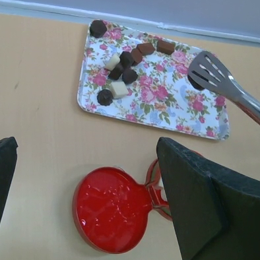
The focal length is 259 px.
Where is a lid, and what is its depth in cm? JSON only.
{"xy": [112, 208], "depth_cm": 35.2}
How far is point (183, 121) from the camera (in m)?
0.479
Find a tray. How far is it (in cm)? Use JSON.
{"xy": [174, 107], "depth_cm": 48.7}
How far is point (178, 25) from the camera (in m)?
0.607
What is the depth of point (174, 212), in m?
0.124
